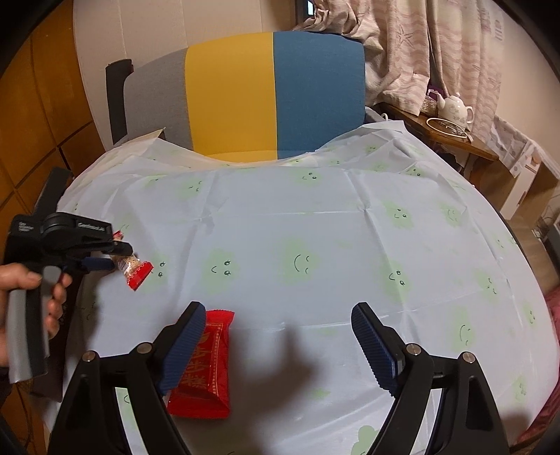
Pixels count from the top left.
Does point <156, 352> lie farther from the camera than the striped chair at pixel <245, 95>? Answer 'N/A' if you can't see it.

No.

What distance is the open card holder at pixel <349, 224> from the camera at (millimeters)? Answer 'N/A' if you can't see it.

N/A

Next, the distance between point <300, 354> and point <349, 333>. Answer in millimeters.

54 mm.

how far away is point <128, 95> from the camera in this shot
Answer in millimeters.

661 mm.

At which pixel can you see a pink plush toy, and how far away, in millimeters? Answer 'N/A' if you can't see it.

N/A

